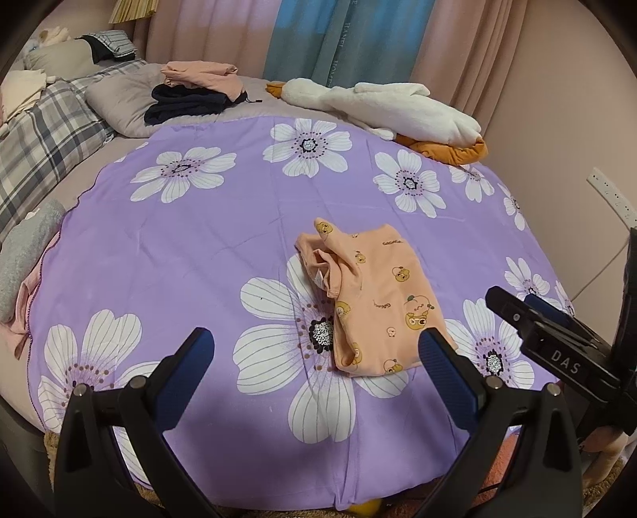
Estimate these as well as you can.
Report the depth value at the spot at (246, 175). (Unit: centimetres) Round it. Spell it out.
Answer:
Forty-nine centimetres
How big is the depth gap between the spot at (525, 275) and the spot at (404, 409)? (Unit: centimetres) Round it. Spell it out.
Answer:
Twenty-seven centimetres
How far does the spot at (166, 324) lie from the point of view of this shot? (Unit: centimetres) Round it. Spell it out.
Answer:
Twenty-four centimetres
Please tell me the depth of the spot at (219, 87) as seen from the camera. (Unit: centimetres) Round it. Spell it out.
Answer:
Fifty-three centimetres
